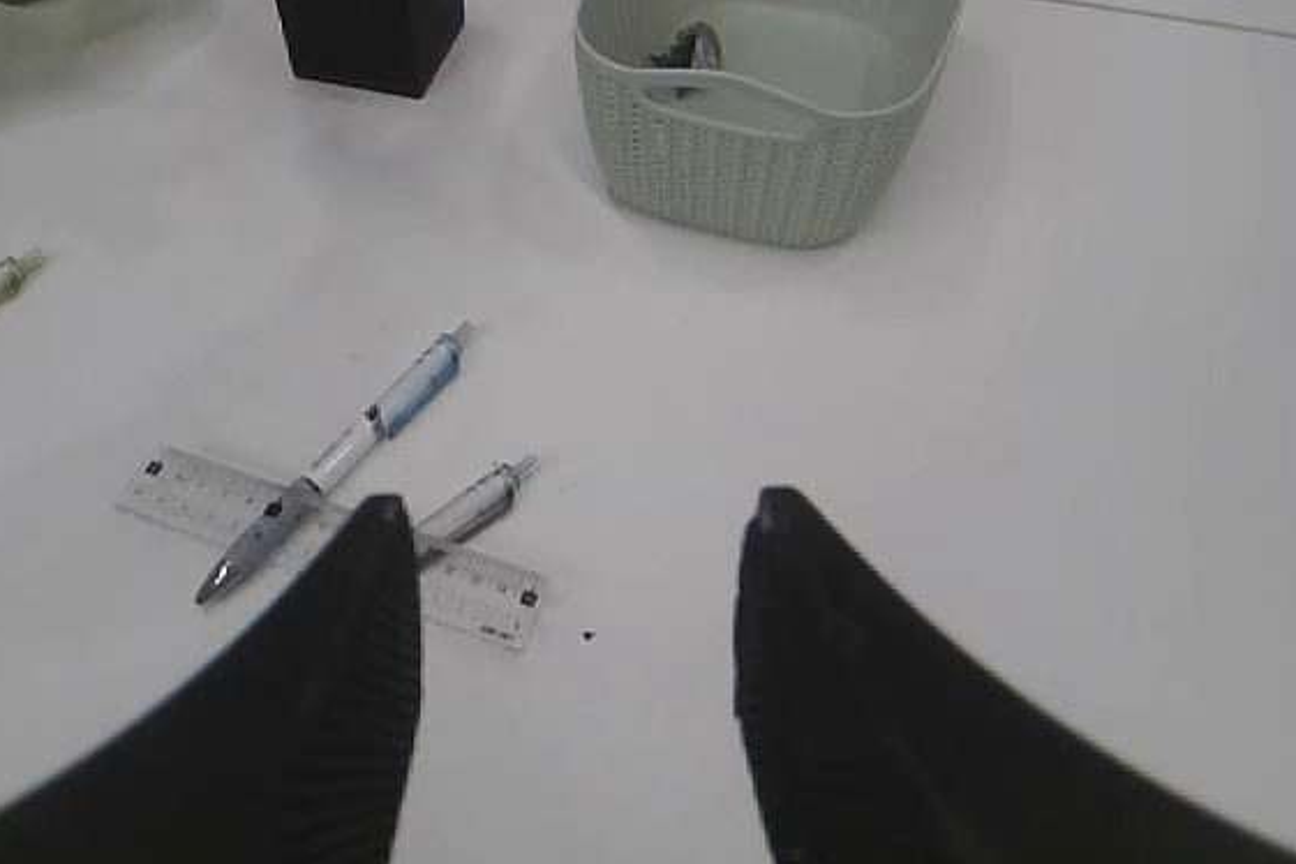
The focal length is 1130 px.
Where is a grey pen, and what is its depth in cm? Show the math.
Position in the image: (430, 375)
Endpoints: (198, 601), (470, 334)
Size in pixels = sqrt((470 - 198)^2 + (601 - 334)^2) = 381 px
Actual size ≈ 14.7 cm
Depth = focal length * actual size / size in pixels = 1130 * 14.7 / 381 = 43.6 cm
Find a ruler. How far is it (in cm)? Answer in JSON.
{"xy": [488, 597], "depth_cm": 39.7}
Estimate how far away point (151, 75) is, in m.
0.60
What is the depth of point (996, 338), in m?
0.48
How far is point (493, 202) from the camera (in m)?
0.53
